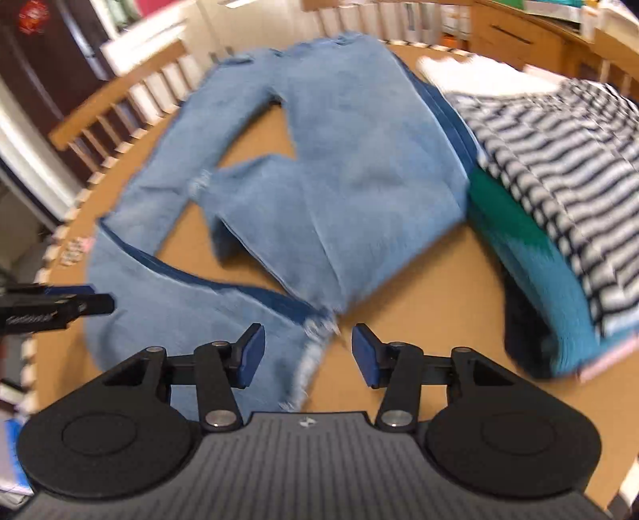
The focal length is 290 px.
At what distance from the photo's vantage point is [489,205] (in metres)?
0.180

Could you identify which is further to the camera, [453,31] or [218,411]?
[453,31]

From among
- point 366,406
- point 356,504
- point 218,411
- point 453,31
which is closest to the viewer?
point 356,504

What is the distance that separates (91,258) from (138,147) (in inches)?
11.89

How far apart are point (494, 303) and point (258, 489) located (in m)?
0.203

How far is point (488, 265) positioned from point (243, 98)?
415 mm

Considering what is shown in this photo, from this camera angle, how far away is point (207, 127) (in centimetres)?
41.2

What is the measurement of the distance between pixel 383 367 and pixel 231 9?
131.1 cm

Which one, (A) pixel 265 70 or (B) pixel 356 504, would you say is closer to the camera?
(B) pixel 356 504

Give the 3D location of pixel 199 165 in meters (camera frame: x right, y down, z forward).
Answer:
(-0.141, -0.122, 0.355)

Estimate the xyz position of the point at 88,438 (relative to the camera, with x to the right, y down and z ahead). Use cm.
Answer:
(-4.4, 3.6, 3.9)

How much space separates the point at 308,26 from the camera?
0.967 meters

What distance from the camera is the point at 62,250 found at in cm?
38.8

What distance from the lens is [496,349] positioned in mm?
167

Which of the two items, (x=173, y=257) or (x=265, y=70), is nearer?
(x=173, y=257)

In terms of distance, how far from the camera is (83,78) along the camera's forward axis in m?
1.191

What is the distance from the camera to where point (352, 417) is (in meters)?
0.057

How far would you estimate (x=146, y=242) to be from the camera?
0.998 feet

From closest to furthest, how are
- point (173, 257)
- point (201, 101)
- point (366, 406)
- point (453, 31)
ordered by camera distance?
point (366, 406), point (173, 257), point (201, 101), point (453, 31)

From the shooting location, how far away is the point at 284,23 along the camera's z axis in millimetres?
938

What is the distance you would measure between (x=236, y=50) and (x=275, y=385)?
4.188 ft

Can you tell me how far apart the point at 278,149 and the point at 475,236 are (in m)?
0.246

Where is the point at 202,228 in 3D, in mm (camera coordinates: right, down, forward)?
(-112, -33, 300)
